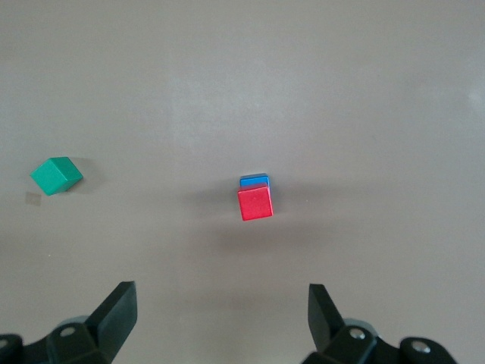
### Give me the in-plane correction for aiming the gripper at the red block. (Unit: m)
right 0.030, up 0.003

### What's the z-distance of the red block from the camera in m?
0.460

